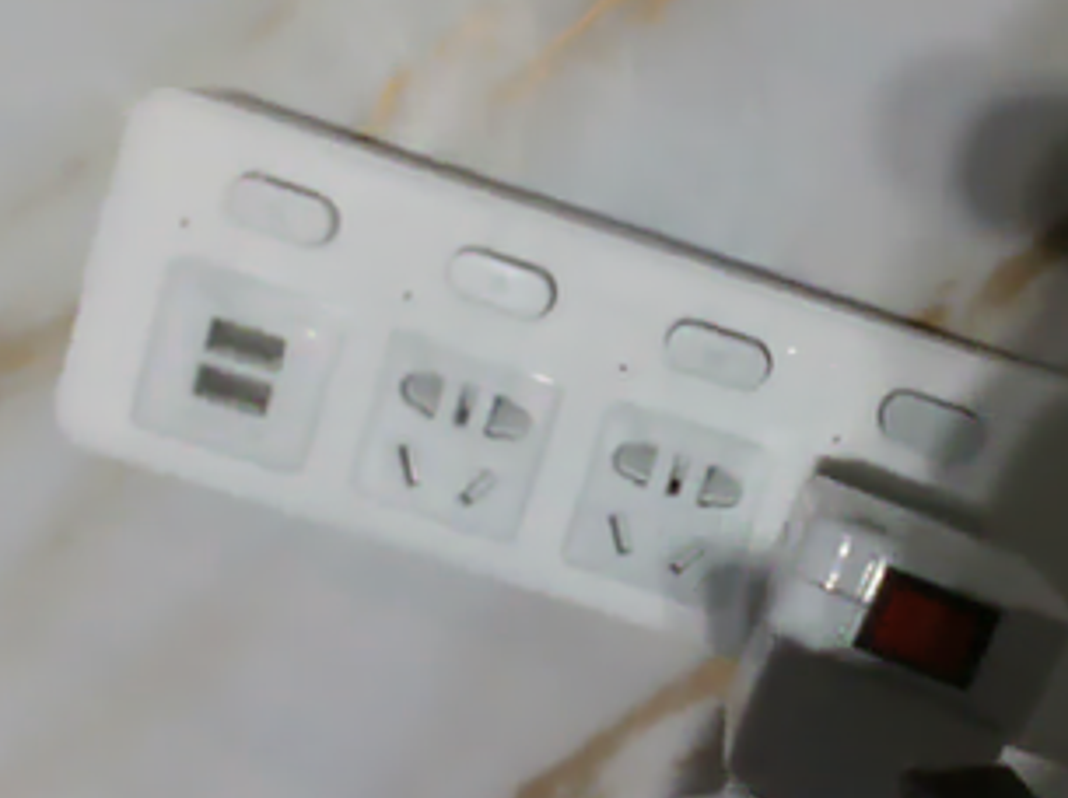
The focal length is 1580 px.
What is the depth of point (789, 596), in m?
0.24
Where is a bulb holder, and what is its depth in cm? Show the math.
Location: (954, 631)
Edge pixels: (762, 627), (1028, 723)
Apparent span = √((1028 - 762)² + (723 - 627)²) = 283 px
Actual span ≈ 4.3 cm
Distance = focal length · actual span / apparent span = 1580 · 4.3 / 283 = 24.0 cm
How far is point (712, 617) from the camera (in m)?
0.30
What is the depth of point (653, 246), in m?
0.29
